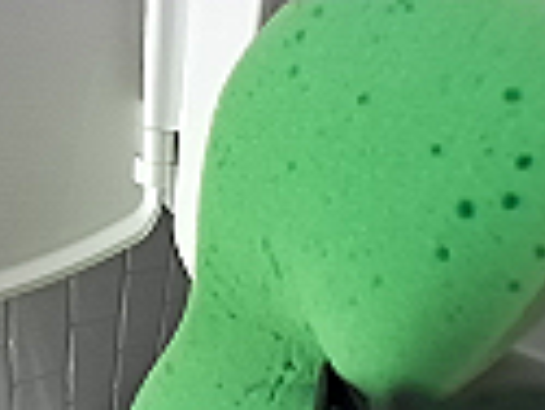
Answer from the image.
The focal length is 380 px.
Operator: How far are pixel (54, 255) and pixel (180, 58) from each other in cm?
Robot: 16.2 centimetres.
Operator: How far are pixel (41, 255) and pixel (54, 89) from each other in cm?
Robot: 11.3 centimetres.
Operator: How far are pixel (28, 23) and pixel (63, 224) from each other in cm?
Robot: 12.8 centimetres.
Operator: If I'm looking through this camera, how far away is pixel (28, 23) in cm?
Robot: 23.4 centimetres.
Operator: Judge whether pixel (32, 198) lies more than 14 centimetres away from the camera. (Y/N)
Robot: Y.
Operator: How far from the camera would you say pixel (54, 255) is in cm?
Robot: 27.2 centimetres.
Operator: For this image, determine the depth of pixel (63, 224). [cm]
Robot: 27.1 centimetres.
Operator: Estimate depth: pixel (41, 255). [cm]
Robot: 26.9 centimetres.
